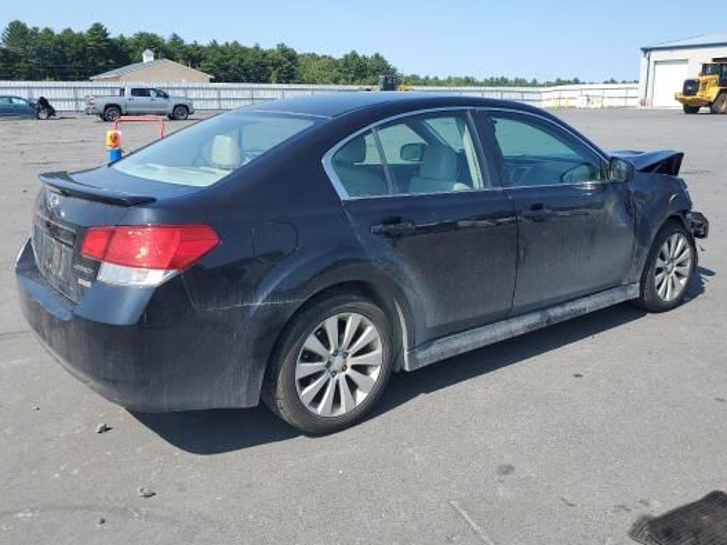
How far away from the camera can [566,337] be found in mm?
4962

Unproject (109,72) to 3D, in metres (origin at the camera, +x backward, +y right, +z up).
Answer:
(-78.35, -28.03, 22.14)

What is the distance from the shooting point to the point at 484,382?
13.8ft

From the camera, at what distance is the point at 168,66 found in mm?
74782

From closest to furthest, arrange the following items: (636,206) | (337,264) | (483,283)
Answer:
(337,264), (483,283), (636,206)

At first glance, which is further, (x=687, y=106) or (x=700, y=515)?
(x=687, y=106)

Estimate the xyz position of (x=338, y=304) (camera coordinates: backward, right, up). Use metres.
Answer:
(-3.47, -0.12, -0.16)

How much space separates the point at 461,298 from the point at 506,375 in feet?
2.19

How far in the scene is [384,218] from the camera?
3.61 metres

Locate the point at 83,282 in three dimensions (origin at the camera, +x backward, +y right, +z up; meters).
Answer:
(-3.25, -1.27, -0.04)

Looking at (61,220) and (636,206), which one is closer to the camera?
(61,220)

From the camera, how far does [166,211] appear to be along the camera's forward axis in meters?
3.06

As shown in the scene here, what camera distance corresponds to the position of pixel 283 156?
343cm

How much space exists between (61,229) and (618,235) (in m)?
3.53

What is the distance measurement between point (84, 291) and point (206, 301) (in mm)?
593

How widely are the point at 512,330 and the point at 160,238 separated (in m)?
2.23

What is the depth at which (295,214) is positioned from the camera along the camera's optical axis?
3.33m

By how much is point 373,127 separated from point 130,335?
1.66 m

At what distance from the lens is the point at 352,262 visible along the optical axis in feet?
11.3

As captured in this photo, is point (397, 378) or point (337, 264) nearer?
point (337, 264)

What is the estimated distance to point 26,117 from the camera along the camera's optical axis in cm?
3904

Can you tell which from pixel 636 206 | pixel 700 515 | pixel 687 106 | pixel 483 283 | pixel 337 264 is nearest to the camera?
pixel 700 515

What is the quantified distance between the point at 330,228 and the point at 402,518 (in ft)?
4.46
